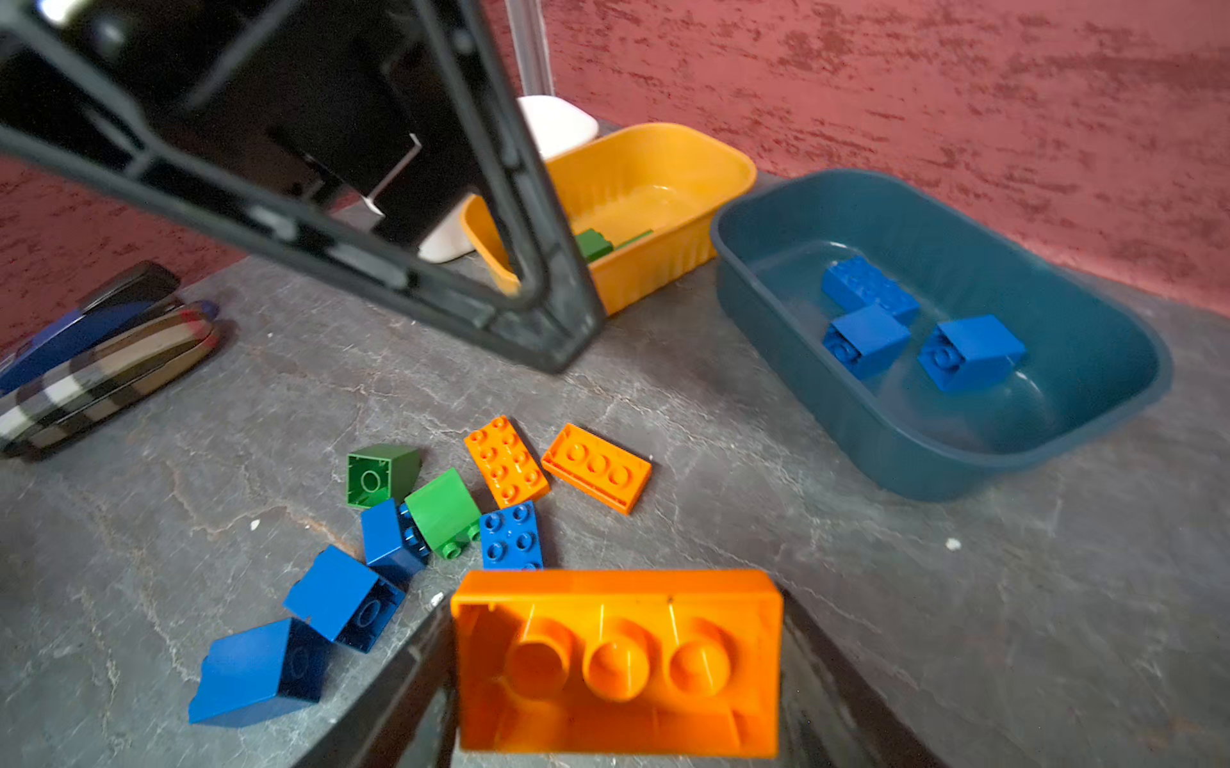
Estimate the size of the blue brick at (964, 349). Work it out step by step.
Physical size ≈ 5.2 cm
Endpoints: (938, 324), (998, 382)
Size in the image = √((998 - 938)² + (382 - 324)²) = 83 px
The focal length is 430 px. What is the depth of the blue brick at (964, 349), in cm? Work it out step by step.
Depth = focal length · physical size / size in the image = 430 · 5.2 / 83 = 26.9 cm
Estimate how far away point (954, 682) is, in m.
0.199
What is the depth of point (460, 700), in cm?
8.3
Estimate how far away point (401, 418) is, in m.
0.326
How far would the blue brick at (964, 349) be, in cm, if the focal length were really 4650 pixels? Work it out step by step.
Depth = focal length · physical size / size in the image = 4650 · 5.2 / 83 = 291.3 cm
